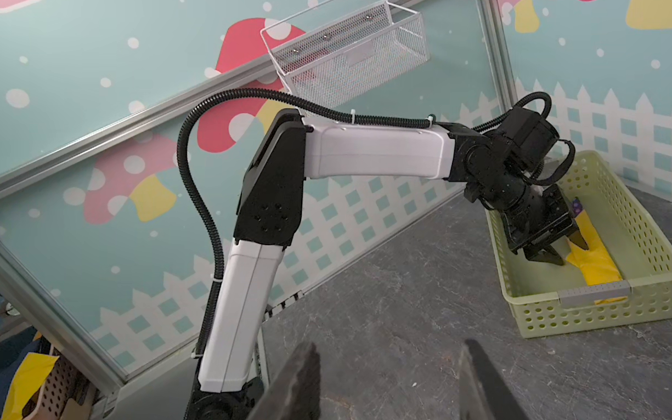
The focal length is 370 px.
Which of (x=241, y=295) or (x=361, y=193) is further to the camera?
(x=361, y=193)

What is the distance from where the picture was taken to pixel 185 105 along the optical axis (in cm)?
66.9

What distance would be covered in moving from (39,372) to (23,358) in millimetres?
51

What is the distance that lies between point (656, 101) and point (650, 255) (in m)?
0.259

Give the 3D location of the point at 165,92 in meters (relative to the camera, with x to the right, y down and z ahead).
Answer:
(-0.293, -0.196, 0.675)

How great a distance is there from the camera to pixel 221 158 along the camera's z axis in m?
0.741

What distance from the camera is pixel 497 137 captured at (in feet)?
1.457

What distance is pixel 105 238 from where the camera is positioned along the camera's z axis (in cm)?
73.9

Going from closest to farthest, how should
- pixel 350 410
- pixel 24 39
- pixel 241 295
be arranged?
1. pixel 241 295
2. pixel 350 410
3. pixel 24 39

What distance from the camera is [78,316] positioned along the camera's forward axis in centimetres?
77.9

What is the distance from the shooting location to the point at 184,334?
33.50 inches

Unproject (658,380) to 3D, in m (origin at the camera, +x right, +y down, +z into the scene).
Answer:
(0.366, 0.181, 0.396)

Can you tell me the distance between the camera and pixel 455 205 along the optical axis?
31.48 inches

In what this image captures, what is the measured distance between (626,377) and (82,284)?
2.830 ft

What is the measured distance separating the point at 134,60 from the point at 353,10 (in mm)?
396

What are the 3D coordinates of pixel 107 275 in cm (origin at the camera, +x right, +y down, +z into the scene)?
(-41.1, 10.5, 76.5)

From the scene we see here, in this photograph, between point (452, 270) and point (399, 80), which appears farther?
point (399, 80)

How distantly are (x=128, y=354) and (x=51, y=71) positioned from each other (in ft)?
1.680

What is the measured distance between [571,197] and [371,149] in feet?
1.523

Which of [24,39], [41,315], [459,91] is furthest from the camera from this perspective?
[459,91]

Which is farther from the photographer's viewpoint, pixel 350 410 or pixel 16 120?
pixel 16 120

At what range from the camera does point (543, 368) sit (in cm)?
46.6

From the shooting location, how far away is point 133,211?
0.734 m
